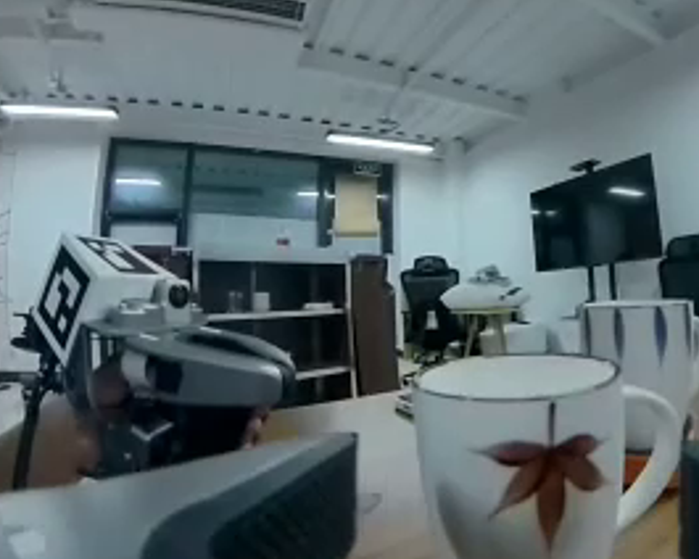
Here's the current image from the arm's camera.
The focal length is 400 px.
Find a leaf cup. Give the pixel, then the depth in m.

x=523, y=497, 0.11 meters

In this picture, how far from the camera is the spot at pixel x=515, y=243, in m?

About 3.94 meters.

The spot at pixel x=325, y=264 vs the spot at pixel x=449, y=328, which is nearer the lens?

The spot at pixel x=325, y=264.

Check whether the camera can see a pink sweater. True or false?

False.

